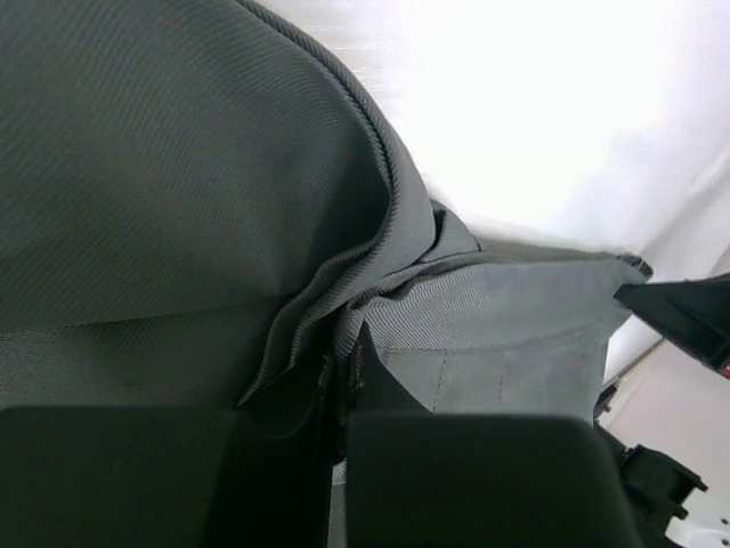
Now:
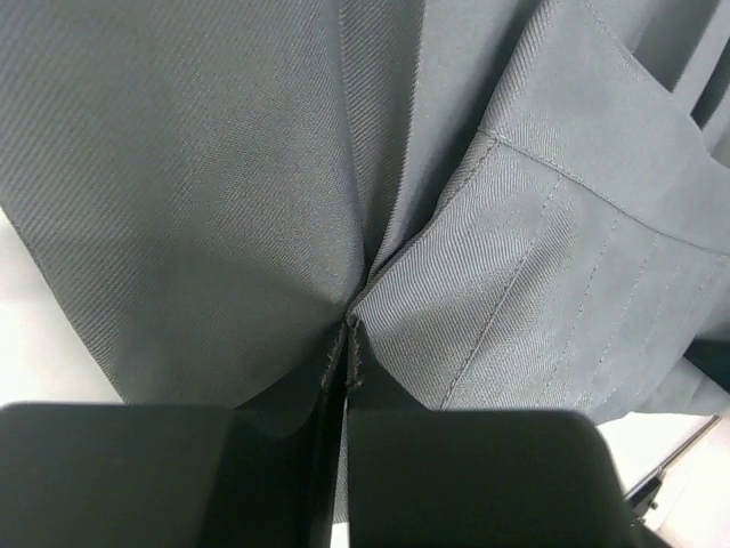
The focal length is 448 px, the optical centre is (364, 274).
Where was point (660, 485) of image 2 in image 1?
[615, 392]
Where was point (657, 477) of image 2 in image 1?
[614, 385]
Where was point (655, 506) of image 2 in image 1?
[608, 409]
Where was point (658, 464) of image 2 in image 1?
[615, 374]
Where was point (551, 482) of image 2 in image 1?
on the gripper
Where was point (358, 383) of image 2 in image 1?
on the gripper
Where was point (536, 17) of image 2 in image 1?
out of view
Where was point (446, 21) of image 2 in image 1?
out of view
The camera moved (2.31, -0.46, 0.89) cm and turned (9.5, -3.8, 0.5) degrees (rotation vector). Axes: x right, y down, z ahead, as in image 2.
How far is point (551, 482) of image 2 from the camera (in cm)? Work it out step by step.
Same point in image 1: it moves with the camera, so can't triangulate
Estimated depth ~ 3.0 cm
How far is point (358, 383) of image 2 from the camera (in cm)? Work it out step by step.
Same point in image 1: it moves with the camera, so can't triangulate
Estimated depth ~ 9.2 cm
